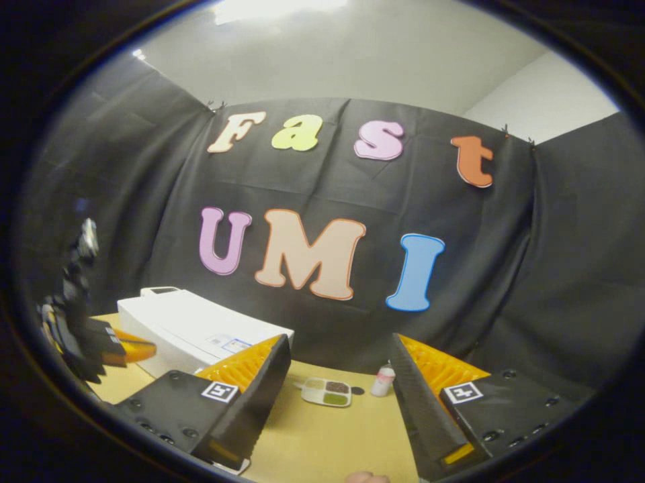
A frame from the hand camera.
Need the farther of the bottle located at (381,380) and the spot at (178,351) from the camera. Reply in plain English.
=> I think the bottle located at (381,380).
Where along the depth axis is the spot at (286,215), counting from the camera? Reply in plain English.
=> Estimated at 31.0 inches.
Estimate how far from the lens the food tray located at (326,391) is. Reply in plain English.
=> About 21.8 inches from the camera.
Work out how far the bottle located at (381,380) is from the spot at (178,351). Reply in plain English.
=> Close to 24.0 inches.
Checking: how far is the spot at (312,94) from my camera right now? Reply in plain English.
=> Roughly 57.5 inches.
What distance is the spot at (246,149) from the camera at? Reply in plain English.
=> Close to 33.9 inches.
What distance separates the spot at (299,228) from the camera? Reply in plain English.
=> Estimated at 30.5 inches.
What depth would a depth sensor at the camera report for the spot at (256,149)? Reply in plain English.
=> Roughly 33.4 inches.
